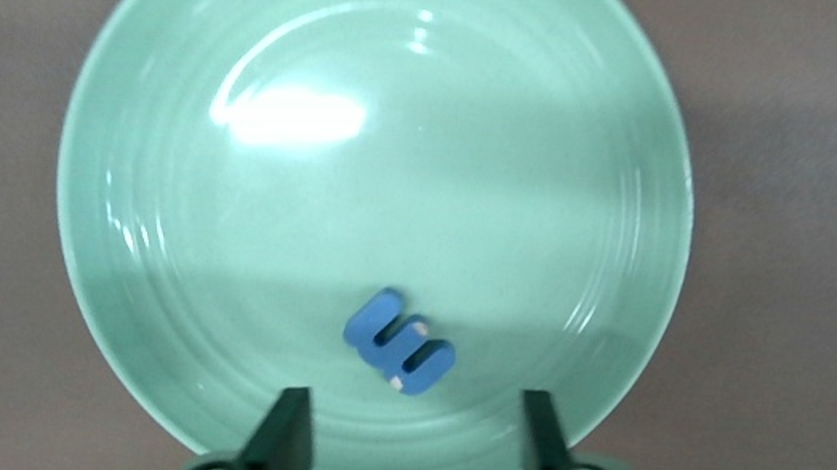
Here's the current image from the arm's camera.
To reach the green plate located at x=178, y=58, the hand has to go left.
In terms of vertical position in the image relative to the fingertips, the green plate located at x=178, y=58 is further up.
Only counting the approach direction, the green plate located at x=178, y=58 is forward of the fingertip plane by 46 mm.
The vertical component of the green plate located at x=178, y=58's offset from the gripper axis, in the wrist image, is 107 mm up.
